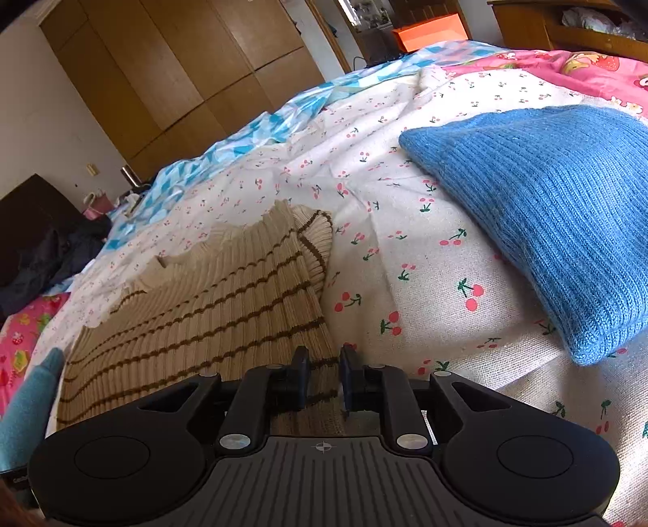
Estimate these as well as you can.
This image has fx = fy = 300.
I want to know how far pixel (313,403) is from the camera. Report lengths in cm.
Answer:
12.6cm.
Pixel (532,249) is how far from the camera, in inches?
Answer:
4.2in.
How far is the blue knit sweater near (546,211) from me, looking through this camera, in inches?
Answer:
4.1in.
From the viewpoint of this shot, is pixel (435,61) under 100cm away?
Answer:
Yes.
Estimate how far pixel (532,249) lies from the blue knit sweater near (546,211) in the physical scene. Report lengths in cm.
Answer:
1.9cm.
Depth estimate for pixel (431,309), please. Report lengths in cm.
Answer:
15.1cm.
